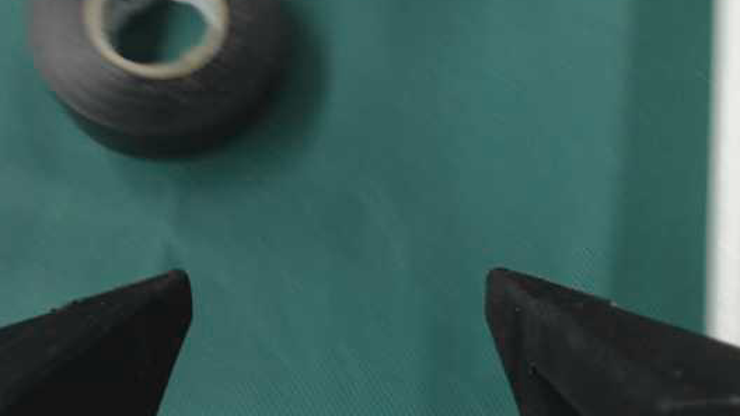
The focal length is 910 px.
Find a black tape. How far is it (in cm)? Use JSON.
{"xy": [140, 115], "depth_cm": 23.8}
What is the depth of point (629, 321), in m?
0.116
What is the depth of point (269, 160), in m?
0.256
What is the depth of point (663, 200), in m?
0.258
